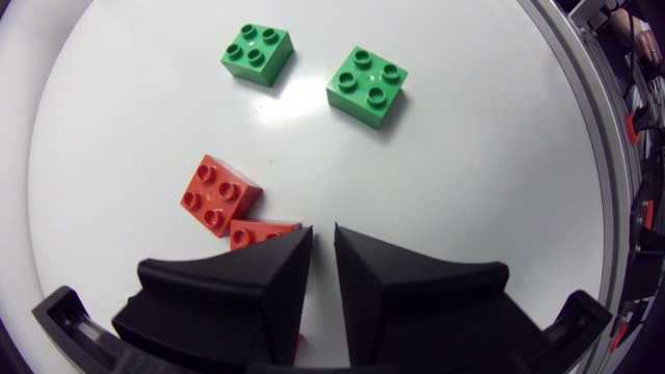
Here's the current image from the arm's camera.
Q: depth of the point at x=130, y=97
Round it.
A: about 0.15 metres
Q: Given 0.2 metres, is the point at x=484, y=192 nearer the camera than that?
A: yes
